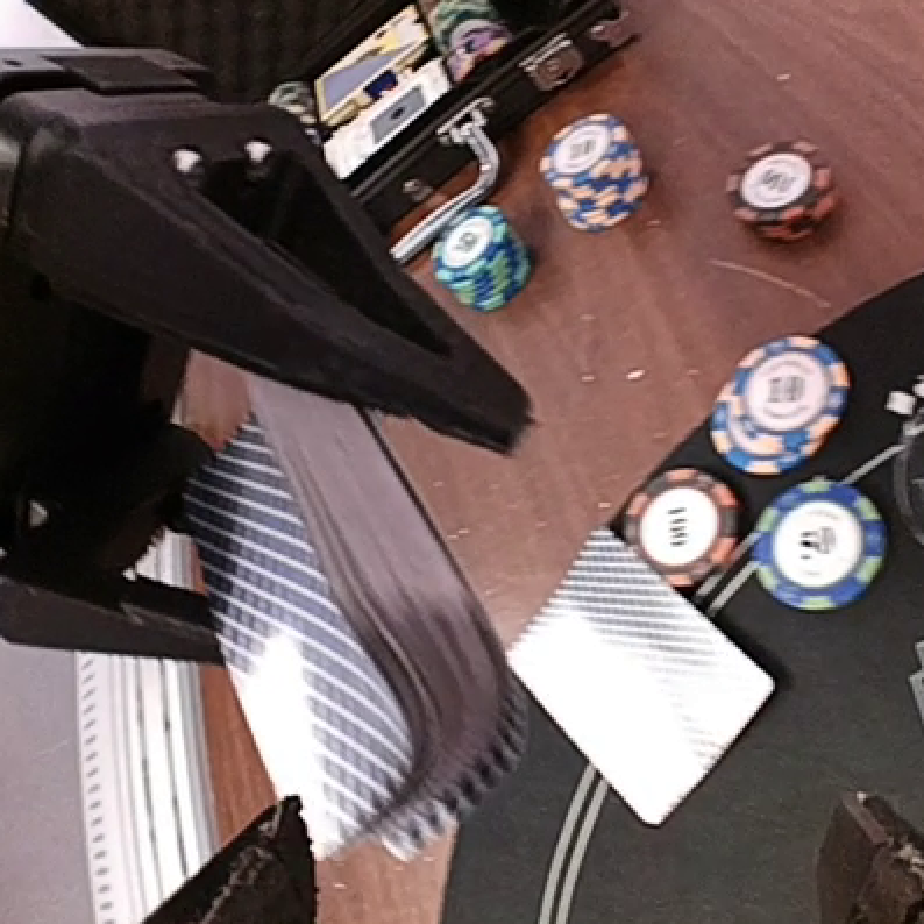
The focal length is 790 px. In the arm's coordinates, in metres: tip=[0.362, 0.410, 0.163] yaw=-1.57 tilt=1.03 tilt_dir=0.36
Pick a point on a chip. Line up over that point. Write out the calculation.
Chip: pixel (820, 536)
Where the gripper would land: (825, 826)
Offset right in the image ~ 0.010 m
Offset up in the image ~ 0.085 m
Image right, in the arm's axes = (cos(yaw), sin(yaw)) = (cos(-1.57), sin(-1.57)) = (0.001, -1.000)
Image up, in the arm's axes = (-sin(yaw), cos(yaw)) = (1.000, 0.001)
Move = offset right * image right + offset up * image up = 0.010 * (0.001, -1.000) + 0.085 * (1.000, 0.001) = (0.085, -0.010) m
New position = tip + move = (0.362, 0.410) + (0.085, -0.010) = (0.447, 0.400) m
Length of the move = sqrt(0.085**2 + (-0.010)**2) = 0.086 m
Already lined up (within 0.02 m)? 0.086 >= 0.02, so no
